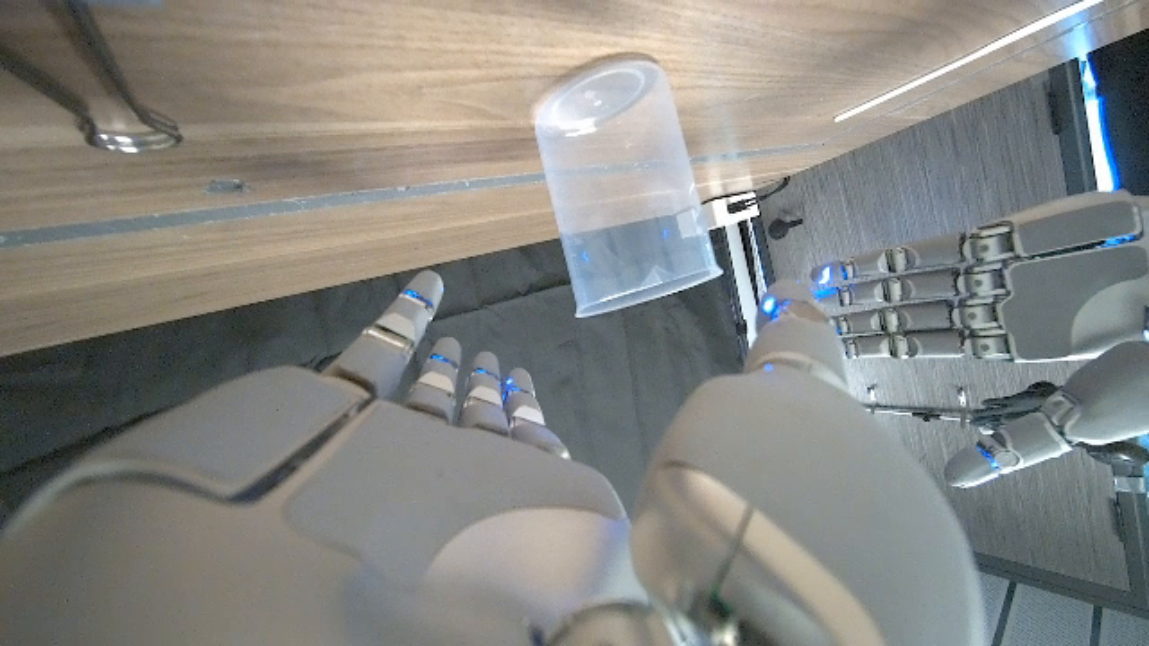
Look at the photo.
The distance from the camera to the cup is 17.7 cm.
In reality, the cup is 6.6 cm wide.
